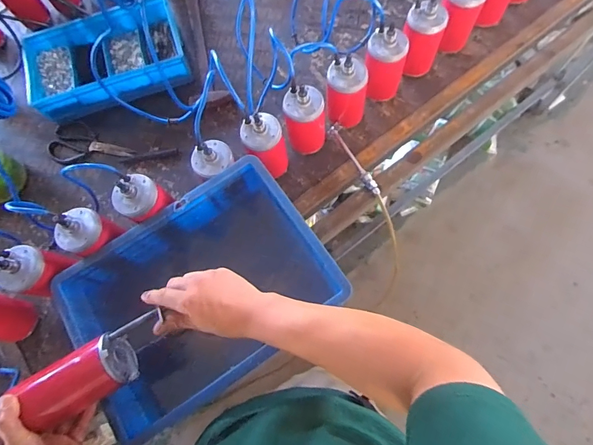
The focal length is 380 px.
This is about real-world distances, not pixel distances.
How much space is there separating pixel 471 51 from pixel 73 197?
0.950m

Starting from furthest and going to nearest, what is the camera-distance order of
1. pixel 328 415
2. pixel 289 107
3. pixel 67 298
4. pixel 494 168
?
pixel 494 168
pixel 289 107
pixel 67 298
pixel 328 415

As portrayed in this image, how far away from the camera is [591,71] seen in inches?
65.31

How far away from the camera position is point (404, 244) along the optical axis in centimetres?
148.7

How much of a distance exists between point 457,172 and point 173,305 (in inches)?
53.95

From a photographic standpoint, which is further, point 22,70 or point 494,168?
point 494,168

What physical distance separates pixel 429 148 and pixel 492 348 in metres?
0.931

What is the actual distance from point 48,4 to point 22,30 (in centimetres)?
9.6

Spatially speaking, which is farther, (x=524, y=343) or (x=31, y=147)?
(x=524, y=343)

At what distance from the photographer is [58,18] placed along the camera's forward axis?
96.5 centimetres

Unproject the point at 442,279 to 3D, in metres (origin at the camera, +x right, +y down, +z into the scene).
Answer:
(0.551, 0.215, 1.441)

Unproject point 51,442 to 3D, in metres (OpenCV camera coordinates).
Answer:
(-0.325, 0.291, 0.506)

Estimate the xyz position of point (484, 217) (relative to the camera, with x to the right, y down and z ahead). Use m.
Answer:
(0.724, -0.018, 1.469)

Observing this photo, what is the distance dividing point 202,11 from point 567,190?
1.459 m

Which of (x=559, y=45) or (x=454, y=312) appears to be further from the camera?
(x=454, y=312)

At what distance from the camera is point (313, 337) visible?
0.454 metres

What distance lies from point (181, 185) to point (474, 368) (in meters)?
0.643

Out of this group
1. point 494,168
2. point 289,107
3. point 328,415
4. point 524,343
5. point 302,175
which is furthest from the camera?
point 494,168

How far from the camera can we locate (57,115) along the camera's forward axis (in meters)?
0.810

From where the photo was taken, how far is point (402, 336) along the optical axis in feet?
1.331

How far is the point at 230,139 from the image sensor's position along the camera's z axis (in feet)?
2.747

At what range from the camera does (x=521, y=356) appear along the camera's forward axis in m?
1.354

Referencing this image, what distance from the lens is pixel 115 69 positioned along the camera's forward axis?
86.1 centimetres
